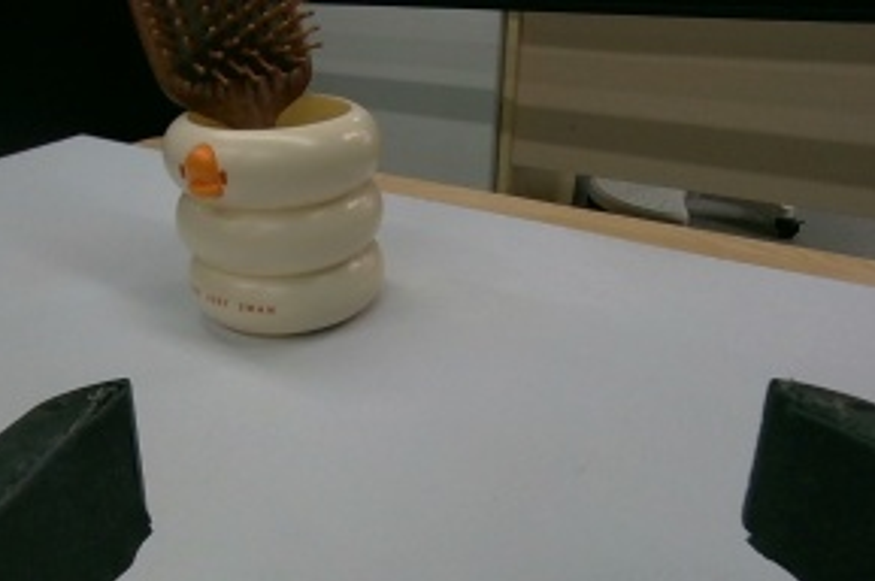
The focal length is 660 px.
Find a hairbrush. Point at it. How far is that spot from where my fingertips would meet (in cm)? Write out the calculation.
Where the fingertips would meet: at (435, 400), depth ≈ 11.2 cm
Hairbrush: at (225, 49), depth ≈ 29.8 cm
Forward = object depth - fingertip depth = 29.8 - 11.2 = 18.6 cm
Right of the fingertips ≈ -8.1 cm
Down from the fingertips ≈ -14.9 cm
Distance = sqrt(forward^2 + right^2 + down^2) = sqrt(18.6^2 + (-8.1)^2 + (-14.9)^2) = 25.2 cm
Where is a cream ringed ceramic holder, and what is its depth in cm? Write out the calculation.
Pixel: (280, 201)
Edge pixels: (269, 131), (299, 332)
Apparent span = sqrt((299 - 269)^2 + (332 - 131)^2) = 203 px
Real span ≈ 9.3 cm
Depth = focal length * real span / apparent span = 660 * 9.3 / 203 = 30.2 cm
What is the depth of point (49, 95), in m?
1.075
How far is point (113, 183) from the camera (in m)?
0.544
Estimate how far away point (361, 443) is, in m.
0.260
